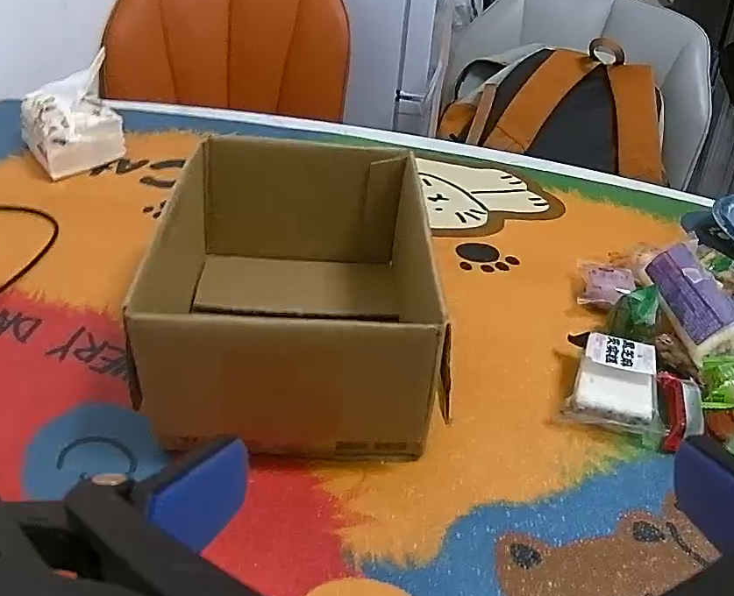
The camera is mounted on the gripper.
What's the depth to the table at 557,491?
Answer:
33.7 cm
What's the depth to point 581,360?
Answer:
39.5 cm
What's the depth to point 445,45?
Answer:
135.7 cm
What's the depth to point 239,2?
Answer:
113.2 cm
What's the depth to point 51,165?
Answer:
58.6 cm
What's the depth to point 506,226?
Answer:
57.4 cm
